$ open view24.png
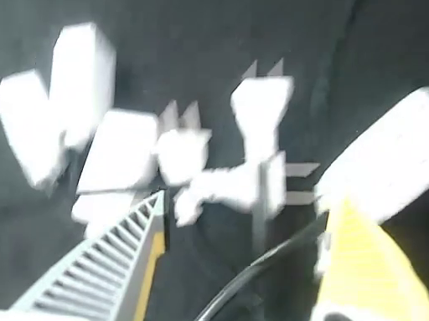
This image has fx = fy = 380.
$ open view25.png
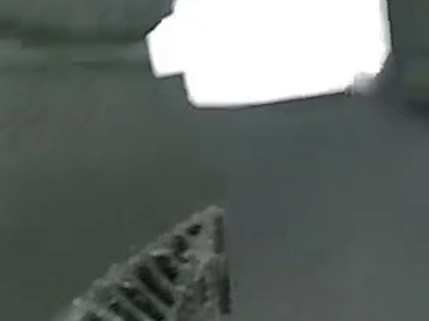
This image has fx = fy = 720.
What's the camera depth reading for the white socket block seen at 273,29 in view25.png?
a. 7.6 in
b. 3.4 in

a. 7.6 in

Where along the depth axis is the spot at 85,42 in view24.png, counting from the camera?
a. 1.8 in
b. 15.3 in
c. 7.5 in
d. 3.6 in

c. 7.5 in

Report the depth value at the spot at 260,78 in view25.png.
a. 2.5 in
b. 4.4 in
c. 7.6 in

c. 7.6 in

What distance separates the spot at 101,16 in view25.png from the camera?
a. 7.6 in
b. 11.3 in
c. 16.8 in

a. 7.6 in

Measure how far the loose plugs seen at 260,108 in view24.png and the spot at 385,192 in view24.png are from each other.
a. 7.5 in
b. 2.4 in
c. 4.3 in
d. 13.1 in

b. 2.4 in

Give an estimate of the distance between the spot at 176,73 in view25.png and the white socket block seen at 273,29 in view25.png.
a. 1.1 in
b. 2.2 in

a. 1.1 in

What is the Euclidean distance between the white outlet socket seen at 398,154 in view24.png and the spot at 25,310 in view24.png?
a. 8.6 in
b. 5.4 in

b. 5.4 in

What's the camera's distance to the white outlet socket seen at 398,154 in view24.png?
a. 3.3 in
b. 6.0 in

b. 6.0 in

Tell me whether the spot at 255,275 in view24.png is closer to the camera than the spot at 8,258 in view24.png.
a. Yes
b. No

a. Yes

